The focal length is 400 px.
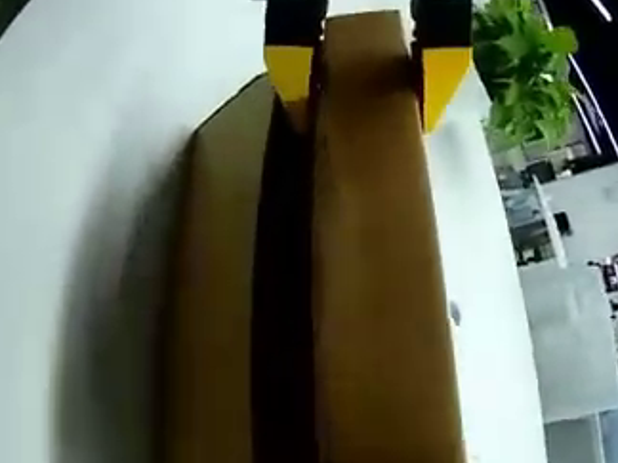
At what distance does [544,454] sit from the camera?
2.508 feet

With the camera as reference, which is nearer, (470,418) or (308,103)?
(308,103)

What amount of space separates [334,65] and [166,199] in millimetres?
134

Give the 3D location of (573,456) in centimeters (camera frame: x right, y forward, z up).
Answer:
(89.3, 100.3, -76.1)

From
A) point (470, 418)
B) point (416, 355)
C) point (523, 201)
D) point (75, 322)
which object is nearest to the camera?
point (416, 355)

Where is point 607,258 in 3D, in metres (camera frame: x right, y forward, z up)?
(4.013, 4.381, -0.227)

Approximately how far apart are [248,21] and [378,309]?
375 mm

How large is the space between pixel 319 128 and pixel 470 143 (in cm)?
97.1

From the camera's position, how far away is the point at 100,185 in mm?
212

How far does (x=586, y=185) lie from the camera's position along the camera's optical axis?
14.979ft

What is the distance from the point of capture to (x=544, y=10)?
448.0 cm

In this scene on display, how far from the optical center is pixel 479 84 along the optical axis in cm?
67.3

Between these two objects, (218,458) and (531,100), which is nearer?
(218,458)

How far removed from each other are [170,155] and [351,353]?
0.678 feet

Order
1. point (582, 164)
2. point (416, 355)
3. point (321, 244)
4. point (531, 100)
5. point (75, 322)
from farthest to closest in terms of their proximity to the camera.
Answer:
point (582, 164) > point (531, 100) > point (75, 322) > point (321, 244) > point (416, 355)

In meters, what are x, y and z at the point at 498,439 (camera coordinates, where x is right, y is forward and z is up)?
(0.304, 0.541, -0.338)

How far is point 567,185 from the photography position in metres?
4.736

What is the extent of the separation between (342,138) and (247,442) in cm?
12.1

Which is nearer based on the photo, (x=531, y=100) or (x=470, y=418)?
(x=470, y=418)

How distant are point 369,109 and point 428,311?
9.1cm

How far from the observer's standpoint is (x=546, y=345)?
3.199ft

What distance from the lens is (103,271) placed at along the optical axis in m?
0.198

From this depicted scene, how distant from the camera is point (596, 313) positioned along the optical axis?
37.53 inches
